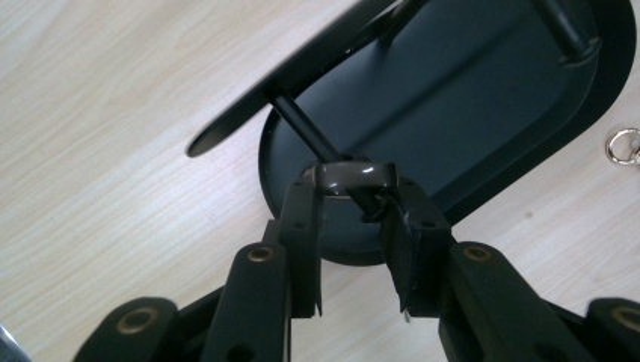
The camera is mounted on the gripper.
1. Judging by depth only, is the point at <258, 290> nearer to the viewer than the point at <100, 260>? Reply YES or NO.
YES
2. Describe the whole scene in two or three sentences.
A black gripper reaches in from the bottom of the view, with a dark, glossy ring-shaped object at its tips. Behind it is a black oval tray with posts and a long bar with a rounded end, on a pale wood-look surface. Part of a shiny metal ring shows at the right edge.
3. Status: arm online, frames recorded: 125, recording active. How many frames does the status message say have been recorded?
The status message says 125 frames have been recorded.
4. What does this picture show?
It shows a black gripper with a dark ring-shaped object at its tips, over a black oval tray with posts on a light wood-grain surface.
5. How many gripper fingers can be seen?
Two gripper fingers can be seen.
